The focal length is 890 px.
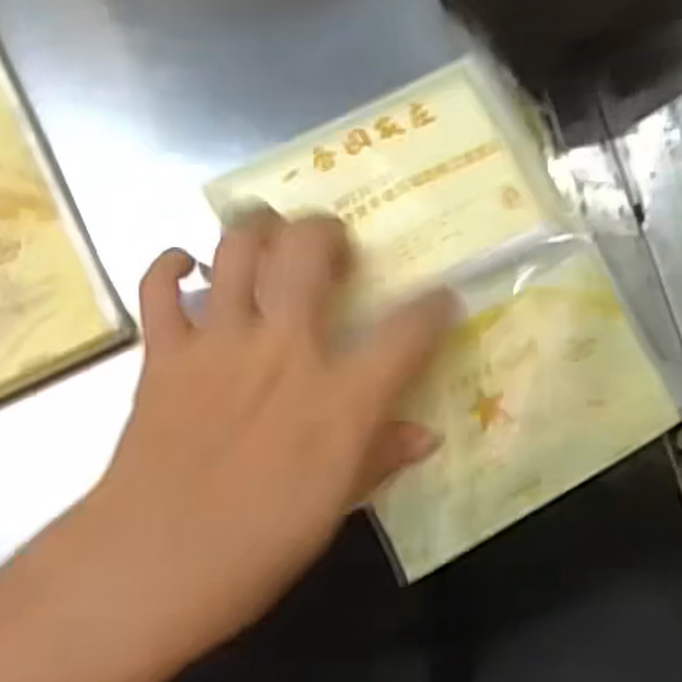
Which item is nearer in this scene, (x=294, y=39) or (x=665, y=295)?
(x=294, y=39)

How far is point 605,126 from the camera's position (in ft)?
1.691

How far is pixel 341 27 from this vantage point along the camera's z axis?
0.396m

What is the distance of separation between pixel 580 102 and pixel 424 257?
0.814ft

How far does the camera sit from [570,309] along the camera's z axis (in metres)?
0.323

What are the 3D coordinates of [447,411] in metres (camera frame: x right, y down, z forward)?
(0.039, 0.025, 0.319)

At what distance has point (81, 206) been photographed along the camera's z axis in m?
0.335

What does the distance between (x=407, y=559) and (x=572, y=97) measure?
31.7 centimetres

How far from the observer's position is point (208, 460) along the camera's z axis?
0.250 m

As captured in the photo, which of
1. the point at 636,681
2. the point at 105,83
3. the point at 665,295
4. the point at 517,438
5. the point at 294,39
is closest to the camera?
the point at 517,438

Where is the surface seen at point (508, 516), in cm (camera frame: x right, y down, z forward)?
(6.0, 6.3, 31.4)

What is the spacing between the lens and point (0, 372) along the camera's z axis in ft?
0.982

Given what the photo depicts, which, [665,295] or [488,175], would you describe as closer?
[488,175]

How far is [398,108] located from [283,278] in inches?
3.79

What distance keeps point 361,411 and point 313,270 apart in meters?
0.046

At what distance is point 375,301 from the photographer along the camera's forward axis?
305 millimetres

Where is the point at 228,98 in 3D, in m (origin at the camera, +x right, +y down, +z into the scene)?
(-0.048, -0.104, 0.381)

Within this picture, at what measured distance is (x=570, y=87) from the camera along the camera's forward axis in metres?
0.506

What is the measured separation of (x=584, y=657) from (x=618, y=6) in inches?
15.54

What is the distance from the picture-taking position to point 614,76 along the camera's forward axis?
1.657 feet

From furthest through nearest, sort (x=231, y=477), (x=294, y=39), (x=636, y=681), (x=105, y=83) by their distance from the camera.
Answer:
1. (x=636, y=681)
2. (x=294, y=39)
3. (x=105, y=83)
4. (x=231, y=477)

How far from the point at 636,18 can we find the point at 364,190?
0.264 metres

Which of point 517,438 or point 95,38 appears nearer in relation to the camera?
point 517,438
